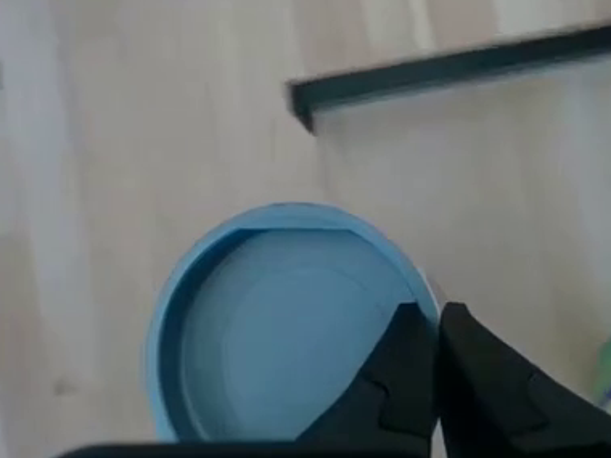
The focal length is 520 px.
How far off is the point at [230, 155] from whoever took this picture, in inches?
About 15.6 inches from the camera.
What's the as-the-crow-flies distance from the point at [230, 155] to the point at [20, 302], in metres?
Just about 0.201 metres.
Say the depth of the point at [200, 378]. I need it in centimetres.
Maybe 11.7 centimetres.
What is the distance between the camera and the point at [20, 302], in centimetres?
The point at [20, 302] sits about 42.8 centimetres away.
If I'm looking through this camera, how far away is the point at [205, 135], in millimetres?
402 millimetres or so.
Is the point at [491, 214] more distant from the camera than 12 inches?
Nope.
